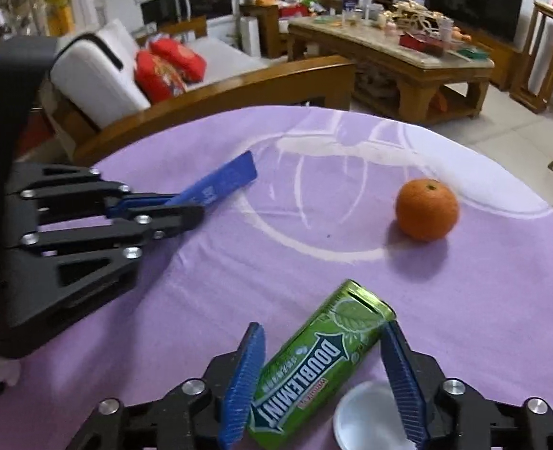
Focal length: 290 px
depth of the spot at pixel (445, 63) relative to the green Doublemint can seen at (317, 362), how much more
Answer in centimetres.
110 cm

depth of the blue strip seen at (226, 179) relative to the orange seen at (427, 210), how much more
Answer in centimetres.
5 cm

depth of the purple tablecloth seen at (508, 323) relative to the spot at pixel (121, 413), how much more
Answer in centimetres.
5 cm

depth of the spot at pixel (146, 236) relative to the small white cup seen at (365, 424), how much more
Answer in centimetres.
5 cm

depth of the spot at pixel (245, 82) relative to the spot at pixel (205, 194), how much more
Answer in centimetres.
54 cm

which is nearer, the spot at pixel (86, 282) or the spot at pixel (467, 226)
the spot at pixel (86, 282)

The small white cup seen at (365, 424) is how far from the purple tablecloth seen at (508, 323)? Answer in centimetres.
10 cm

